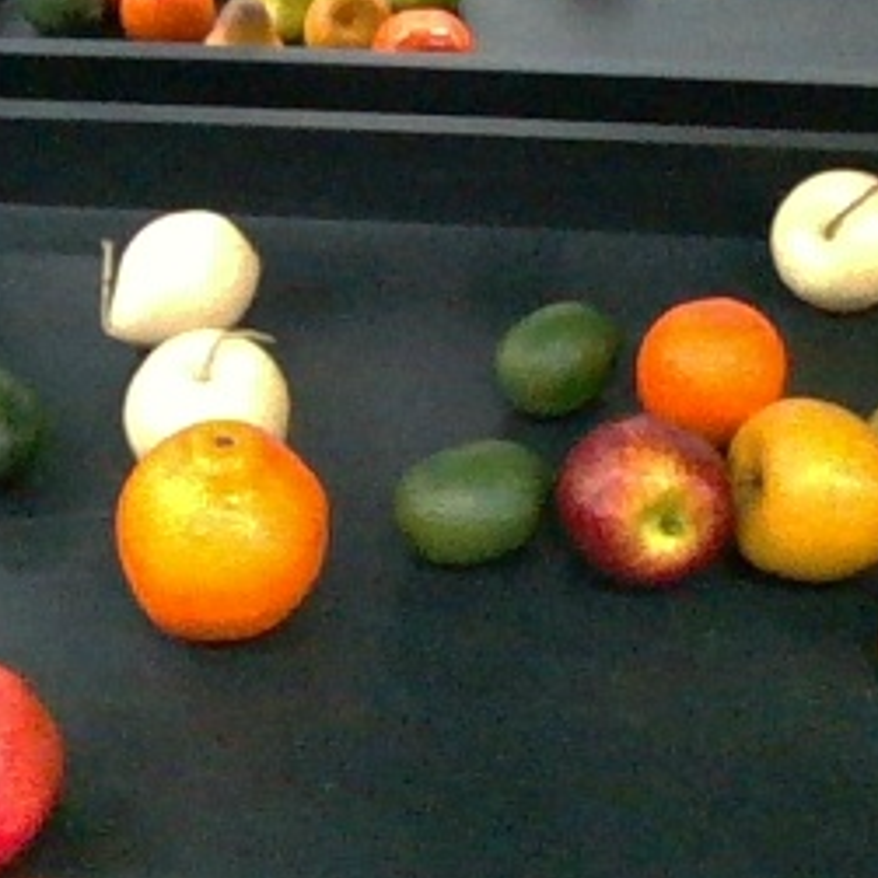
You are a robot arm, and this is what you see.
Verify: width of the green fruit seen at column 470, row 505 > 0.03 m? Yes
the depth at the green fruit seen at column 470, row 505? ~0.656 m
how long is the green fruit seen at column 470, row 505 ~0.079 m
